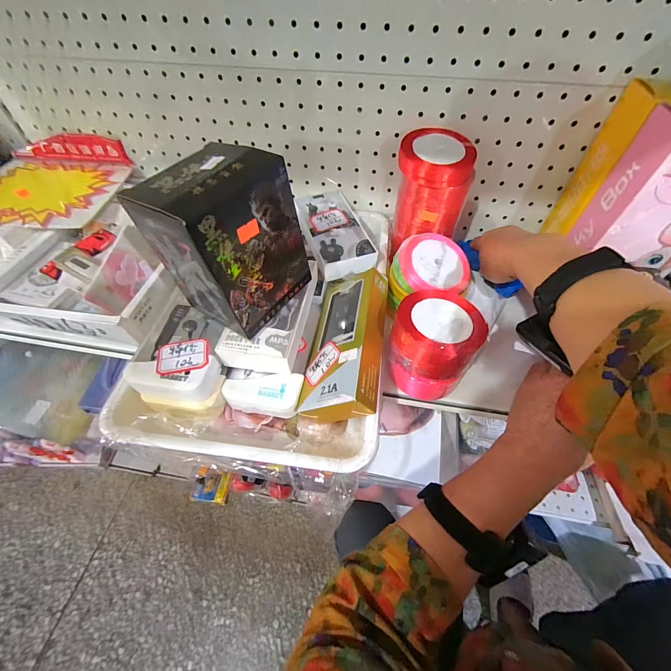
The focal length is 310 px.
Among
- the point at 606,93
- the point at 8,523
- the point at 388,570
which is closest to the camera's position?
the point at 388,570

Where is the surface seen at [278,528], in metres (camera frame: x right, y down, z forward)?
(-0.175, 0.597, 0.974)

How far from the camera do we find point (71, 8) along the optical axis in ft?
1.177

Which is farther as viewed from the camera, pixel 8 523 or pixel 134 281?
pixel 8 523

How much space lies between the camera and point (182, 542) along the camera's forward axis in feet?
3.143

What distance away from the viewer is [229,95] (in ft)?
1.315

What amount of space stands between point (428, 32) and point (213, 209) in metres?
0.307

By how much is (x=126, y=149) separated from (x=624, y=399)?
65.7cm

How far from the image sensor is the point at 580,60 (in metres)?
0.321

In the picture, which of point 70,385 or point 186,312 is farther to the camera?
point 70,385

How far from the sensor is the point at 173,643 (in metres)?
0.821

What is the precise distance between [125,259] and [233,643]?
101.8cm

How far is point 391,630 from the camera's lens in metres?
0.251

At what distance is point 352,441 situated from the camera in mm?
313

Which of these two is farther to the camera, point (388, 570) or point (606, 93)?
point (606, 93)

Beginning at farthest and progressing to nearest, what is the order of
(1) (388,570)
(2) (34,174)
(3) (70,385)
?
(3) (70,385) > (2) (34,174) > (1) (388,570)

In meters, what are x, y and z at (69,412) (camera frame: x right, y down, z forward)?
(-0.566, 0.163, 0.670)

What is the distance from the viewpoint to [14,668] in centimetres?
79.3

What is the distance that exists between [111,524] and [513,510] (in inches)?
46.71

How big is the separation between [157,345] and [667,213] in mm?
514

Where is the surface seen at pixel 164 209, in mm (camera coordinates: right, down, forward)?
(-116, -85, 213)

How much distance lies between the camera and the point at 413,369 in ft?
1.054

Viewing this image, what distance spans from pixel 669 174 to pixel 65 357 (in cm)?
102.5
